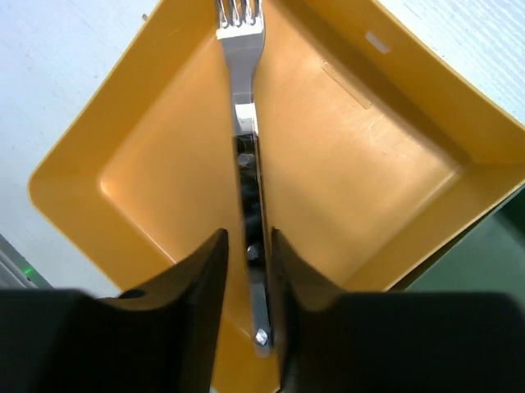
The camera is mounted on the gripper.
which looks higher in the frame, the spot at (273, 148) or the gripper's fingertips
The spot at (273, 148).

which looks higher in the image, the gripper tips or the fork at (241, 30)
The fork at (241, 30).

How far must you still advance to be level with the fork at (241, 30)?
About 0.08 metres.

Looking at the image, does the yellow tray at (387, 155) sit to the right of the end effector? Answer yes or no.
Yes.

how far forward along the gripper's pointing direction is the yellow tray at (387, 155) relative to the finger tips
About 0.07 metres.

